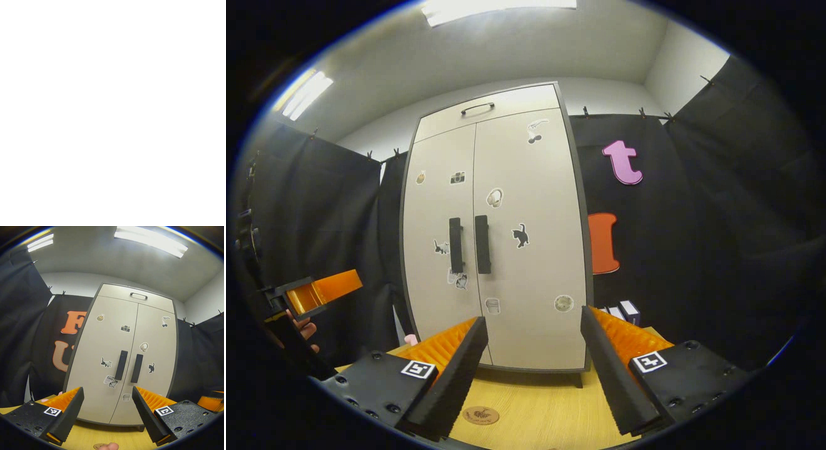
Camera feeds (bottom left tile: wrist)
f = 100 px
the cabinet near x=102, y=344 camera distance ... 45cm
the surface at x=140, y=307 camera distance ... 53cm
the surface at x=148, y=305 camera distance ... 55cm
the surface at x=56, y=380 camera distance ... 79cm
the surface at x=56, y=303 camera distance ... 100cm
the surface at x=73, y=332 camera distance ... 93cm
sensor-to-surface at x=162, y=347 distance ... 46cm
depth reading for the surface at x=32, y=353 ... 71cm
